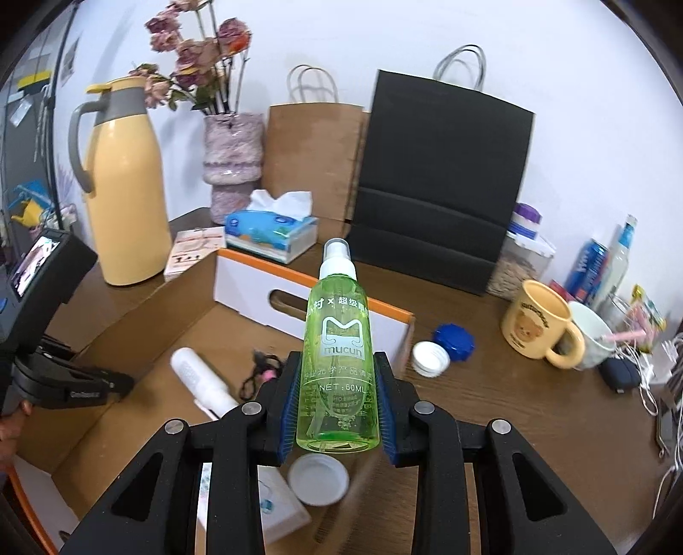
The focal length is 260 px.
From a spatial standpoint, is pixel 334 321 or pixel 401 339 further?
pixel 401 339

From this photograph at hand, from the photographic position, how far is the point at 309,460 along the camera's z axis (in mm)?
166

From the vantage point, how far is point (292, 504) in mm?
111

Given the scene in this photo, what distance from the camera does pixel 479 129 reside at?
0.935 feet

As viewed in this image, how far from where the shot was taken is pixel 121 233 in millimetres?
266

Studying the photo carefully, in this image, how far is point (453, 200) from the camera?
35.0 cm

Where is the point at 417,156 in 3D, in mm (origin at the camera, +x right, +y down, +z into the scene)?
(117, -194, 337)

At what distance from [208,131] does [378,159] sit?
0.330 metres

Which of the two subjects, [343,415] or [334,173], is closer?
[343,415]

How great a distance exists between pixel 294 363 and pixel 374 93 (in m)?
0.387

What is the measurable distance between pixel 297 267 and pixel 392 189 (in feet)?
0.625

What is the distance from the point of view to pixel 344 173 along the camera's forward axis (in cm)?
41.8

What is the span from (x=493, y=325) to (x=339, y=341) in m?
0.332

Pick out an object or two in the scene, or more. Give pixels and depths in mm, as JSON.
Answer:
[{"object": "yellow jug", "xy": [124, 192], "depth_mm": 243}, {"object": "open cardboard box", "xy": [252, 278], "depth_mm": 267}, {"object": "bear mug", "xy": [538, 325], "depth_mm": 264}, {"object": "tissue pack", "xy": [273, 233], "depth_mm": 384}, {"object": "blue cap", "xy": [455, 335], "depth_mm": 288}, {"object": "green spray bottle", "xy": [340, 342], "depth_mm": 103}]

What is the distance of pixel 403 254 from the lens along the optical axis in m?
0.414

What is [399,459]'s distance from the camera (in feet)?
0.205

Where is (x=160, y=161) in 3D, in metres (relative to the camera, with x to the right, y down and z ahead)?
(-0.262, -0.191, 0.290)

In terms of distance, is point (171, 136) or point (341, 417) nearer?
point (341, 417)
